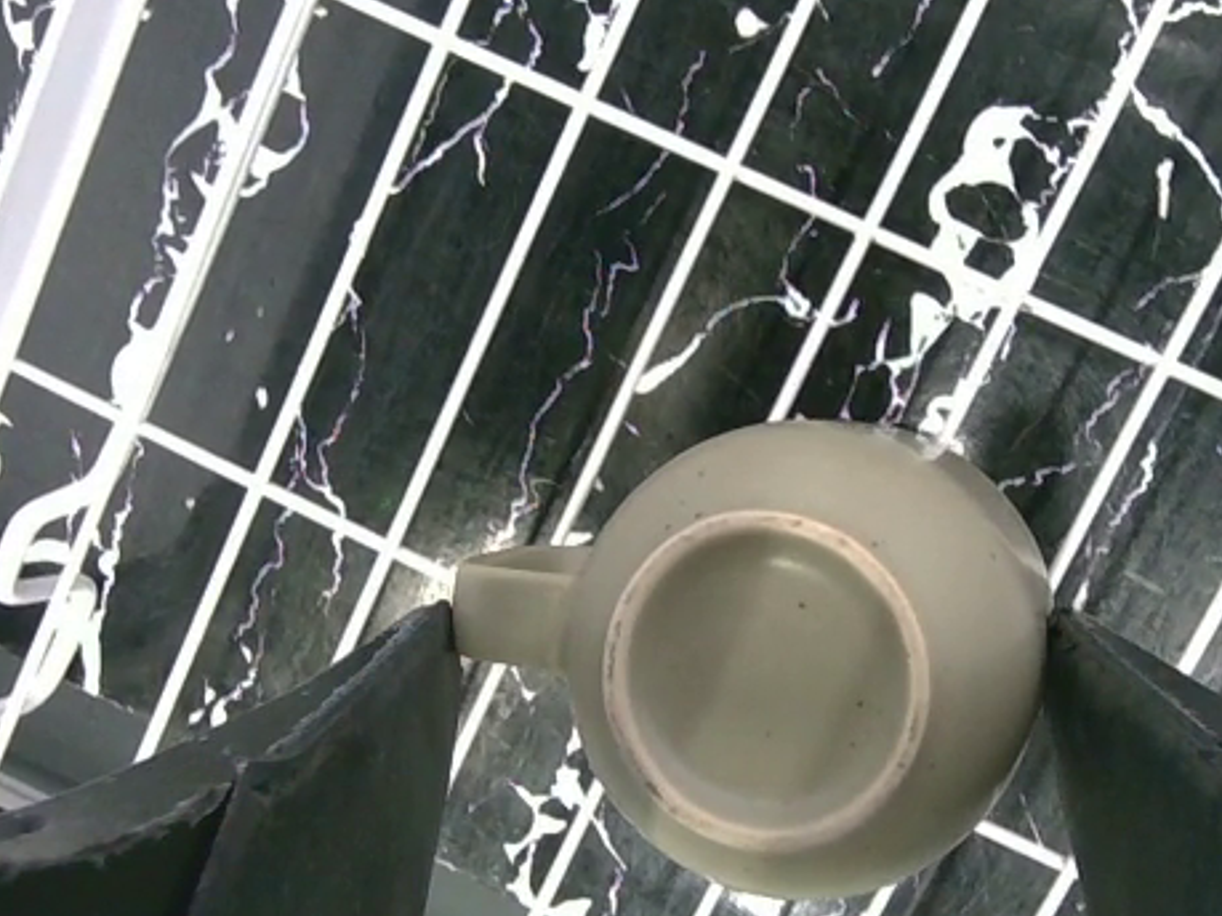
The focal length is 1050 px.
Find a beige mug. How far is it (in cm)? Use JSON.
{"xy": [797, 632], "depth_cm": 11.9}
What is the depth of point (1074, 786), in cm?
11.1
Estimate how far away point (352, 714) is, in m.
0.102
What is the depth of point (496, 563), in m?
0.142
